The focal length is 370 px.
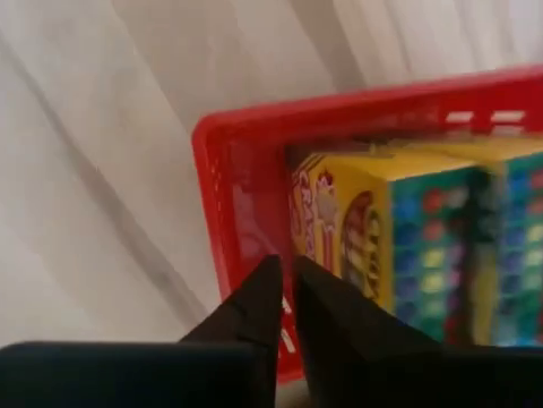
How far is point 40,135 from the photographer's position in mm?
158

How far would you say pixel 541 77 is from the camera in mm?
151

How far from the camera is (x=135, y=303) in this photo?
187 millimetres

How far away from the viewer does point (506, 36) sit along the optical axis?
206 mm

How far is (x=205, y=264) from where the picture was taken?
0.629 ft

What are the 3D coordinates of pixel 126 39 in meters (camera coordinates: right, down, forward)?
(-0.064, -0.072, 0.158)

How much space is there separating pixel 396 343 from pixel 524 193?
72 mm

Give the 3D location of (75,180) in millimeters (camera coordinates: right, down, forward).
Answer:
(-91, -11, 166)

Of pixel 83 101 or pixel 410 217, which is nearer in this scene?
pixel 410 217

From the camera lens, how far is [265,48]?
17.4 cm

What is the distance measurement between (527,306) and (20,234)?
0.201m

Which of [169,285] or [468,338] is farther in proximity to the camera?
[169,285]

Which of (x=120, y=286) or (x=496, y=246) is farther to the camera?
(x=120, y=286)

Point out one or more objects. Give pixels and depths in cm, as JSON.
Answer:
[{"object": "red basket", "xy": [236, 180], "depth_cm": 17.4}]

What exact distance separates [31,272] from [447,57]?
0.783ft

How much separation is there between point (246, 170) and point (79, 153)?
7.6 cm

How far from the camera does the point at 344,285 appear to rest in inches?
3.33

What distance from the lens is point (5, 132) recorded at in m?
0.154
